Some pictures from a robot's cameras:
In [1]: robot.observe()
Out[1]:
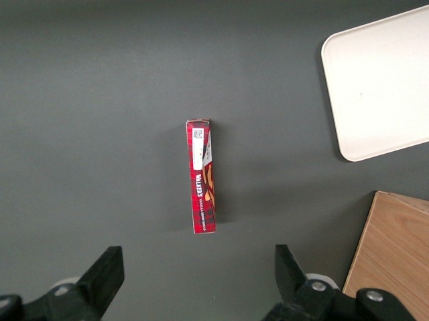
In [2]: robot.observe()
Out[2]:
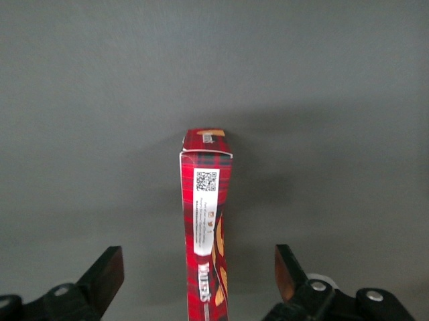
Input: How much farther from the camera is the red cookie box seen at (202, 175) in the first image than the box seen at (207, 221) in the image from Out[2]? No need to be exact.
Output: 25cm.
